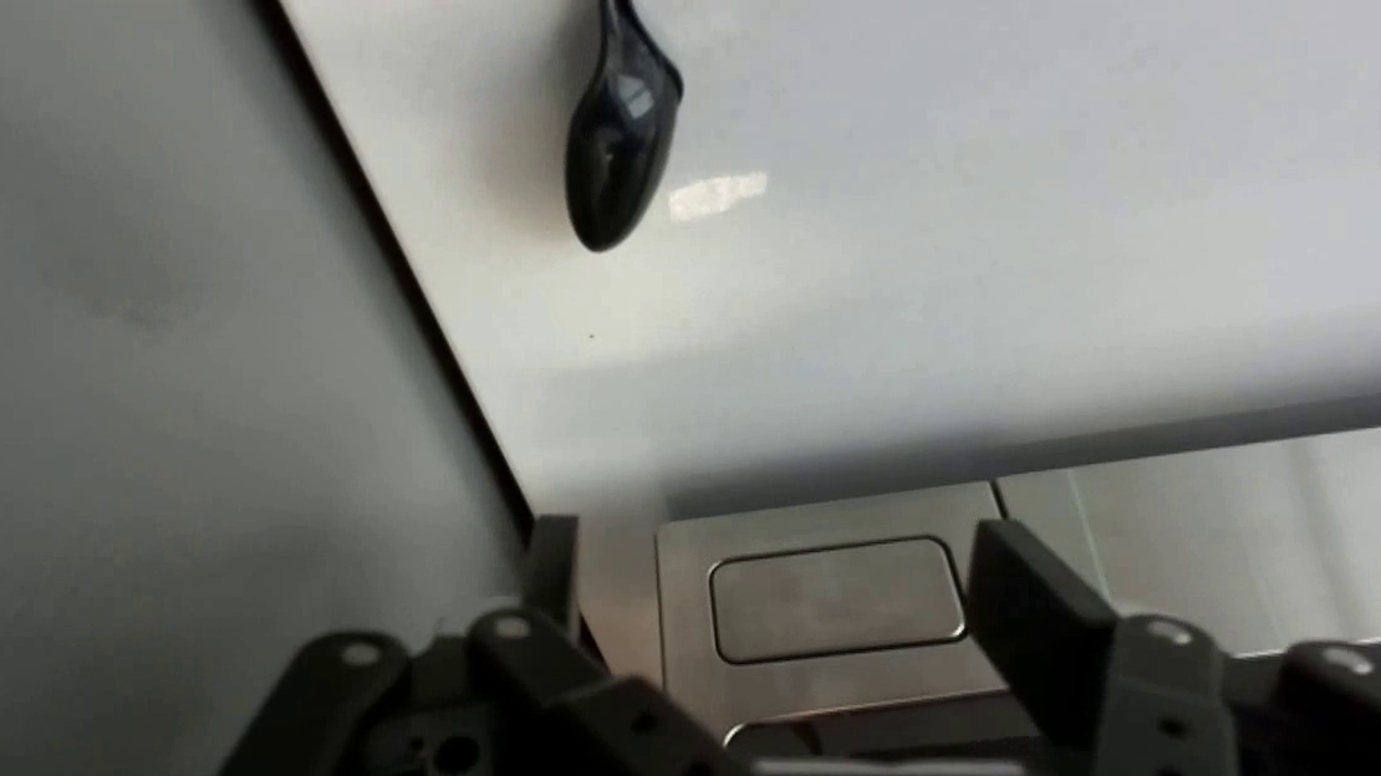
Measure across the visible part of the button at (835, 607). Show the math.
Actual size ≈ 3.0 cm
Edges: (829, 548), (841, 653)
Size in the image = sqrt((841 - 829)^2 + (653 - 548)^2) = 106 px
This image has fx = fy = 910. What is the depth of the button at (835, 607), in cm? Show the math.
Depth = focal length * actual size / size in the image = 910 * 3.0 / 106 = 25.8 cm
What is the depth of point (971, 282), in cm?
23.5
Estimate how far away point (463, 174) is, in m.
0.209
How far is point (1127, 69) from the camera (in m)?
0.189
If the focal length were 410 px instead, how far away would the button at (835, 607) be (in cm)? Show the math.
Depth = focal length * actual size / size in the image = 410 * 3.0 / 106 = 11.6 cm
